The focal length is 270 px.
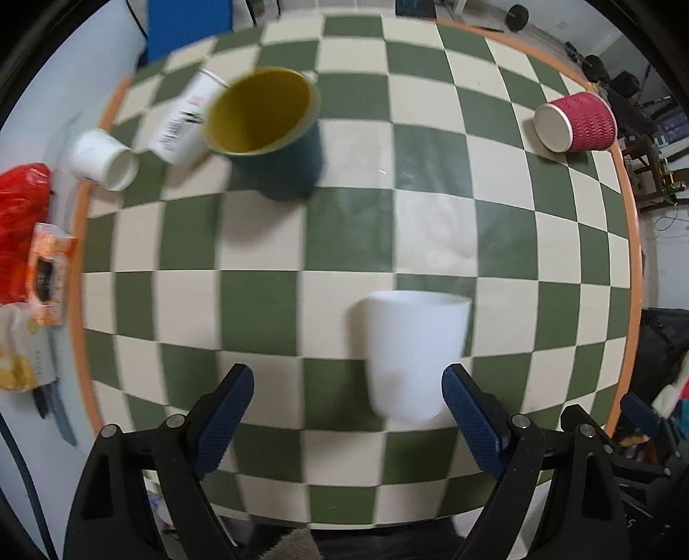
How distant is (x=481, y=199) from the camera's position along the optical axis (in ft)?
0.788

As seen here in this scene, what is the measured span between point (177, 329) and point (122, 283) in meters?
0.111

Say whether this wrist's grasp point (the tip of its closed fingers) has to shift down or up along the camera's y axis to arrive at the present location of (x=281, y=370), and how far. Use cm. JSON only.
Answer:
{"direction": "down", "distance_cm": 4.4}

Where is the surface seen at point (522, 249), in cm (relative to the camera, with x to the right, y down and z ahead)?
(19.5, -4.7, 24.2)

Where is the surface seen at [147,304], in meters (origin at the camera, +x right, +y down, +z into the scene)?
(-0.236, 0.015, 0.249)

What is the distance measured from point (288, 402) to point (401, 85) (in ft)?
1.250

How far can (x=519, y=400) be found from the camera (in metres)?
0.251

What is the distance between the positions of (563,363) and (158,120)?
2.096 ft

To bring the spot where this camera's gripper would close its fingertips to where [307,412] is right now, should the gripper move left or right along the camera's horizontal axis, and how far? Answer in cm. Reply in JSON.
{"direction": "left", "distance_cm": 4.0}

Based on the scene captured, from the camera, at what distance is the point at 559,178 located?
0.235 metres

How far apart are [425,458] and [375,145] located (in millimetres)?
352

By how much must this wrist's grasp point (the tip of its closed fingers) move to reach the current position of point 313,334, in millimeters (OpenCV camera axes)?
(-31, 6, 118)

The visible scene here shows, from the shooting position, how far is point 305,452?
0.256 m

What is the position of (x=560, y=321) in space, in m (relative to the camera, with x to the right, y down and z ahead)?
(0.267, 0.036, 0.245)

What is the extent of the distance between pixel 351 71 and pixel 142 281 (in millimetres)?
356

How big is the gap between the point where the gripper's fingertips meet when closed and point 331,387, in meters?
0.136

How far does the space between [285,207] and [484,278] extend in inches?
8.36

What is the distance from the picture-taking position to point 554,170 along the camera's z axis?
0.772 ft

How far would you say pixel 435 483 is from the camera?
0.841 feet

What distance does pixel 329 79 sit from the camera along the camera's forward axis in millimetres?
236

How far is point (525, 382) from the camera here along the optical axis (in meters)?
0.250

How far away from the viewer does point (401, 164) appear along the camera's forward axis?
0.790 ft
